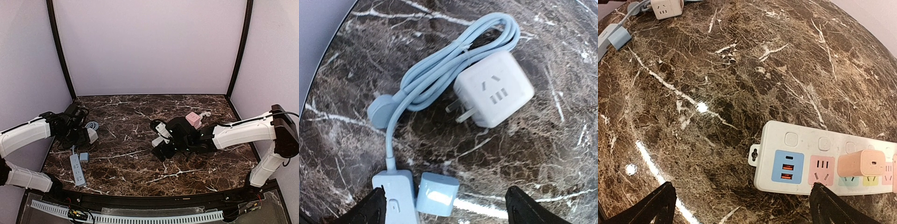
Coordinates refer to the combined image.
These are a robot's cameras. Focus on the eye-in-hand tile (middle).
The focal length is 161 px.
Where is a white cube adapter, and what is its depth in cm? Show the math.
Pixel: (492, 93)
Endpoints: (471, 66), (505, 119)
Span in the image = √((505 − 471)² + (119 − 66)²) = 63 px
Real span ≈ 5.5 cm
Distance from the camera = focal length × real span ÷ span in the image = 161 × 5.5 ÷ 63 = 14.1 cm
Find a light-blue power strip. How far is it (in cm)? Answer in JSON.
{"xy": [394, 196], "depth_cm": 15.2}
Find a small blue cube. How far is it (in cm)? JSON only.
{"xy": [437, 193], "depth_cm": 15.5}
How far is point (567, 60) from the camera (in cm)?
19.8
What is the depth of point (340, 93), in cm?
18.4
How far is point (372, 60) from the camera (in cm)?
18.8
